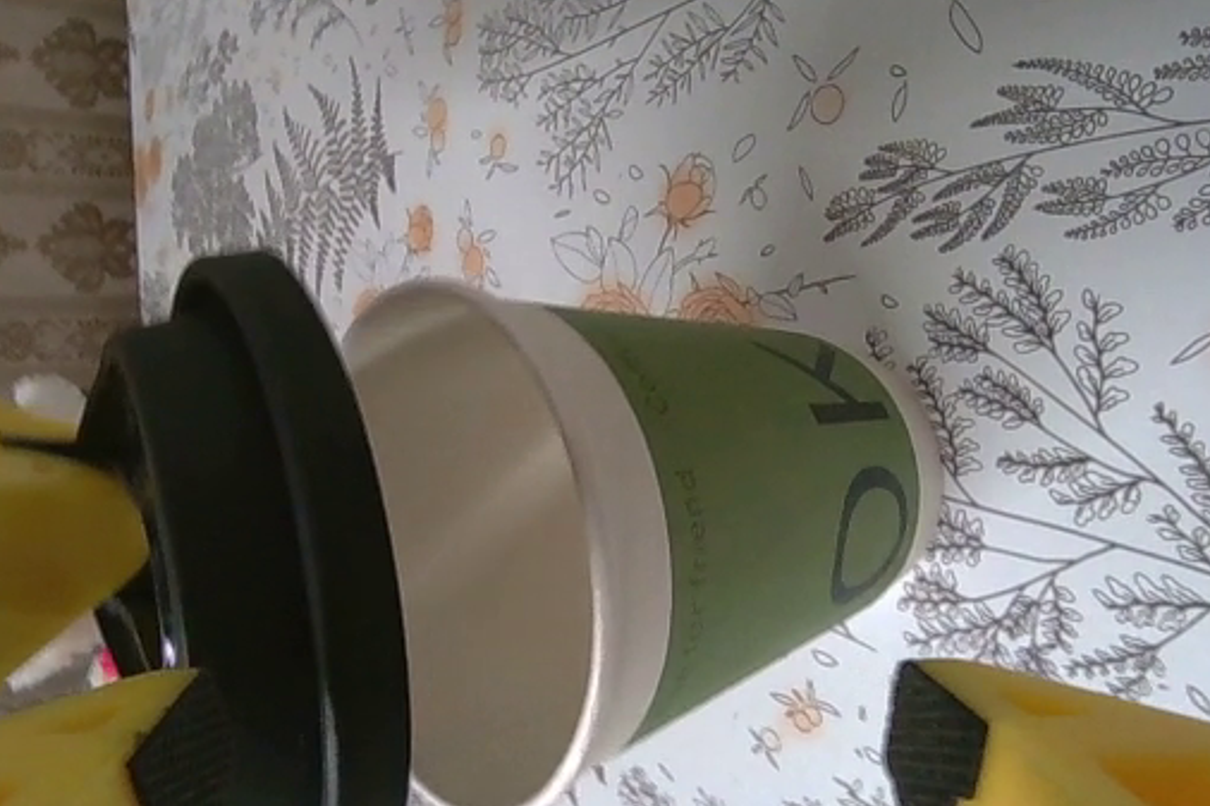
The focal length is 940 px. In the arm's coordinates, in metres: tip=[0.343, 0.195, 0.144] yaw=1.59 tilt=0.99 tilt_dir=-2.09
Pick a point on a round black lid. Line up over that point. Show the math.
Round black lid: at (292, 570)
Going straight down, the gripper lands at: (1115, 534)
Offset right in the image ~ -0.026 m
Offset up in the image ~ 0.011 m (measured in the arm's xy plane; from this camera angle, the point appears below the landing spot)
Image right, in the arm's axes = (cos(yaw), sin(yaw)) = (cos(1.59), sin(1.59)) = (-0.019, 1.000)
Image up, in the arm's axes = (-sin(yaw), cos(yaw)) = (-1.000, -0.019)
Move = offset right * image right + offset up * image up = -0.026 * (-0.019, 1.000) + 0.011 * (-1.000, -0.019) = (-0.011, -0.026) m
Target = tip + move = (0.343, 0.195) + (-0.011, -0.026) = (0.332, 0.169) m
Length of the move = sqrt((-0.011)**2 + (-0.026)**2) = 0.028 m
Lined up already (within 0.02 m)? 0.028 >= 0.02, so no
